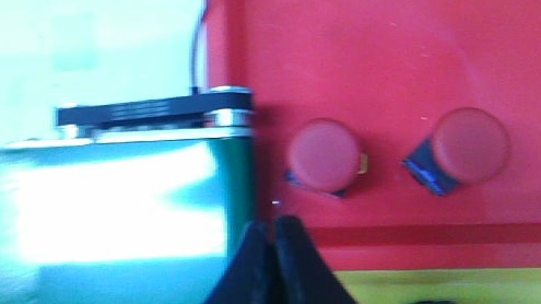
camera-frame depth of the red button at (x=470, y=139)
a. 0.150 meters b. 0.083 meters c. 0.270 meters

c

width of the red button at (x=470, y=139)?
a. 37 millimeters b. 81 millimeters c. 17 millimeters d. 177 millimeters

a

